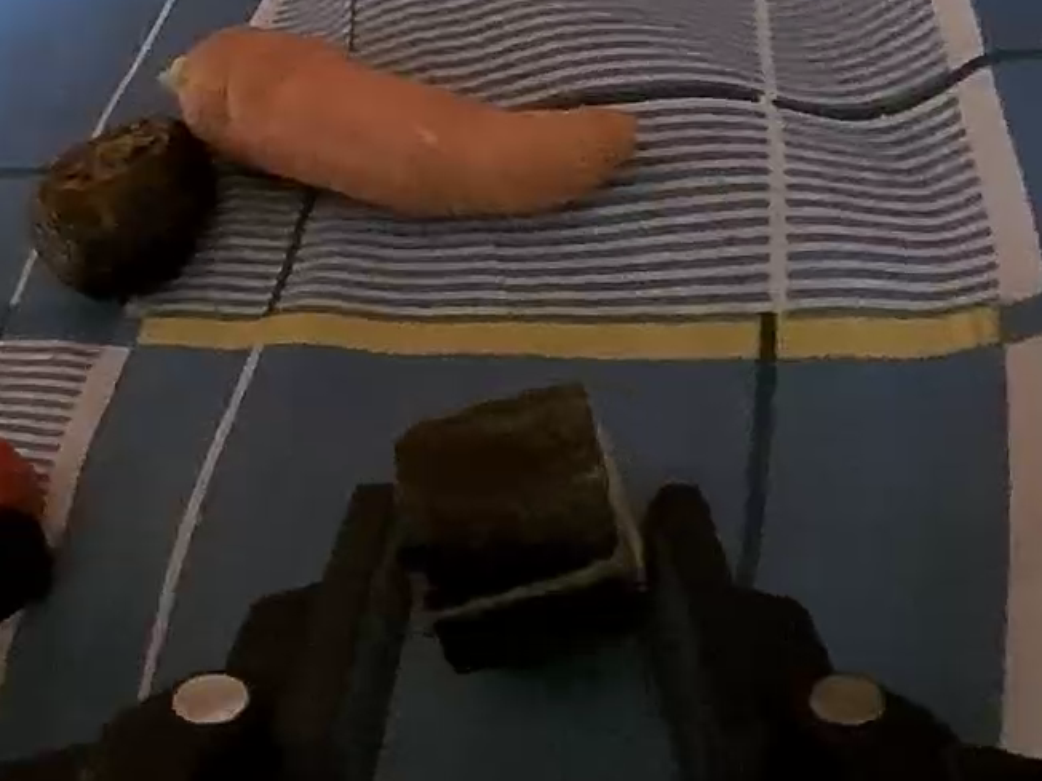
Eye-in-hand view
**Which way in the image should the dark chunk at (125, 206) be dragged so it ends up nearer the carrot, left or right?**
right

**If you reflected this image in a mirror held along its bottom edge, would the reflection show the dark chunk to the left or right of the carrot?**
left

